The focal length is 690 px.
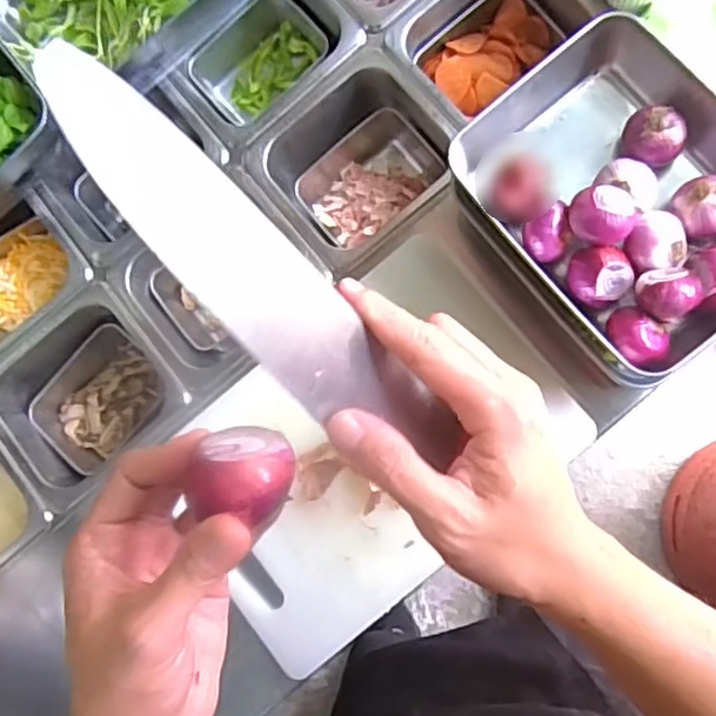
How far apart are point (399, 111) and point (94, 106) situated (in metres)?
0.53

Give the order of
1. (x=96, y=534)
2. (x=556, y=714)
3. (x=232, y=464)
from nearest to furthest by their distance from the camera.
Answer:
(x=232, y=464)
(x=96, y=534)
(x=556, y=714)

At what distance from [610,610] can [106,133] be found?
27.6 centimetres

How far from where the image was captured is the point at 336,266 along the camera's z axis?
66.5 centimetres

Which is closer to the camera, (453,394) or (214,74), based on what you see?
(453,394)

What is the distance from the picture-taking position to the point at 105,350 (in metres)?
0.76

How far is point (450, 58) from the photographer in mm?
706

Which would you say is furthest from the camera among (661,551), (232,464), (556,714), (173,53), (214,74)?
(661,551)

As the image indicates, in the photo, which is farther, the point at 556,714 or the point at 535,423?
the point at 556,714

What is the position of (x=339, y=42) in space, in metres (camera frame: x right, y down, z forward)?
(-0.018, -0.311, 0.690)

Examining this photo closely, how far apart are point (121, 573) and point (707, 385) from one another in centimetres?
130.2

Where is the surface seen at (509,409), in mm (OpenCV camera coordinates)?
(65, 22, 293)

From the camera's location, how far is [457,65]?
704 millimetres

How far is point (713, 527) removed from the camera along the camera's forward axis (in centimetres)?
104.3

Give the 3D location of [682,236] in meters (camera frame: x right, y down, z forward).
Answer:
(0.250, -0.093, 0.524)

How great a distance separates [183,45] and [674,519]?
1091 mm

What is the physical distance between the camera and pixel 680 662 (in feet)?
0.97

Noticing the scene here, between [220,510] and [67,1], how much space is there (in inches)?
25.99

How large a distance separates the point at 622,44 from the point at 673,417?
3.191ft

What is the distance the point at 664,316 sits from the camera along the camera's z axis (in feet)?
1.66

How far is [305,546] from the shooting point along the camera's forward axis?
61.4 cm

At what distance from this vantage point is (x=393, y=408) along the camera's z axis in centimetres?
32.0

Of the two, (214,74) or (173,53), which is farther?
(214,74)
